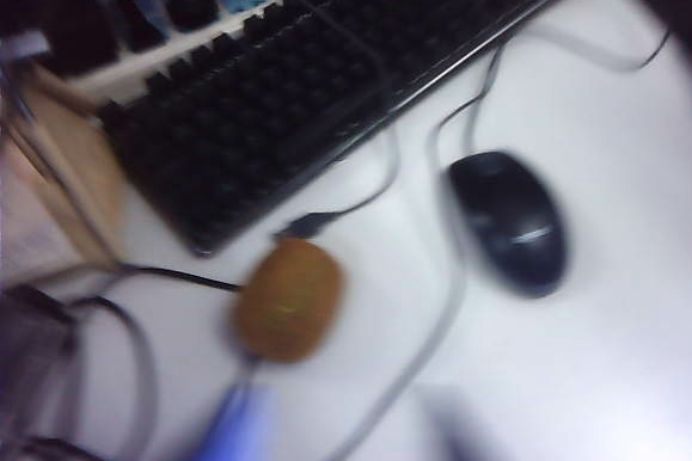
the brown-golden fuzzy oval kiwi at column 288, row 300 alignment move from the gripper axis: 2.0 inches to the left, then 5.0 inches down
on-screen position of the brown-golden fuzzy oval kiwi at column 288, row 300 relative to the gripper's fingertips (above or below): above
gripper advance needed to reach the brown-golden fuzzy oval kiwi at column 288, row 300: 6.5 inches
